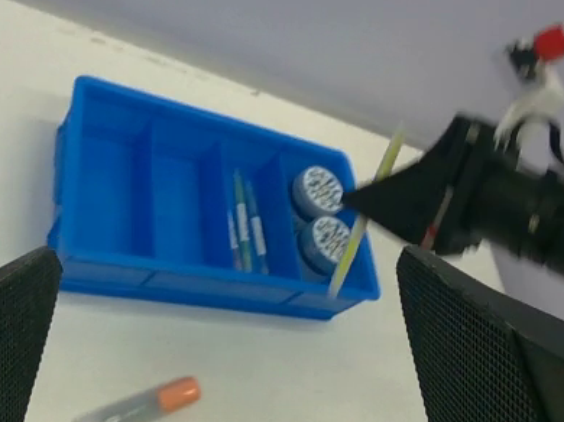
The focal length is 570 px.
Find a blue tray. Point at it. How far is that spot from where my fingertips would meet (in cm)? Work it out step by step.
Where the fingertips would meet: pixel (222, 289), depth ≈ 14.8 cm
Blue tray: pixel (146, 162), depth ≈ 60.1 cm
Forward = object depth - fingertip depth = 60.1 - 14.8 = 45.3 cm
Right of the fingertips ≈ -10.5 cm
Down from the fingertips ≈ -6.1 cm
Total distance = √(forward² + right² + down²) = √(45.3² + (-10.5)² + (-6.1)²) = 46.9 cm
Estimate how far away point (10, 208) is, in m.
0.53
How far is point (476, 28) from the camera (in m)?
0.79
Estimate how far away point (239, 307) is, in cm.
60.2
